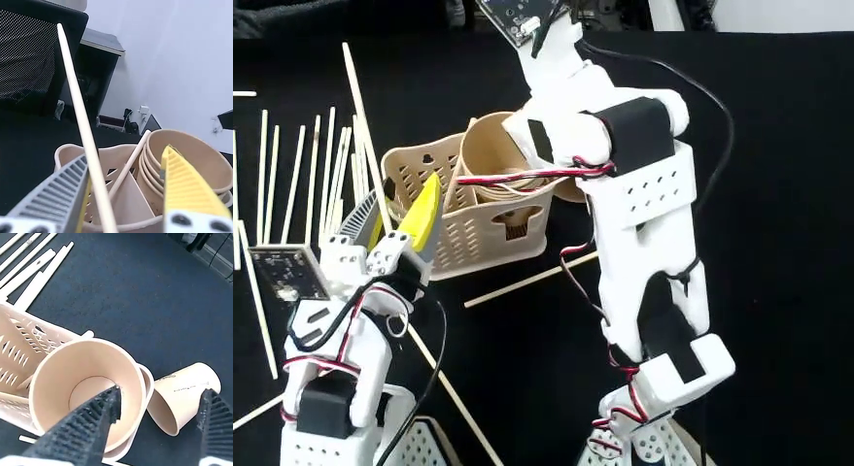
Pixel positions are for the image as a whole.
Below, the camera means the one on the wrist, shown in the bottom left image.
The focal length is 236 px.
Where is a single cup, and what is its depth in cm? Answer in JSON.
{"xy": [179, 396], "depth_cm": 27.7}
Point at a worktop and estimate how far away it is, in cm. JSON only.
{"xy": [190, 311], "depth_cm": 38.4}
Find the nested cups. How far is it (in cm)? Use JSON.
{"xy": [60, 373], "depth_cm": 18.8}
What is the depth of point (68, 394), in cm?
22.3
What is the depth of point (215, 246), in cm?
135.6
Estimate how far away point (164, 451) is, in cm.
32.4
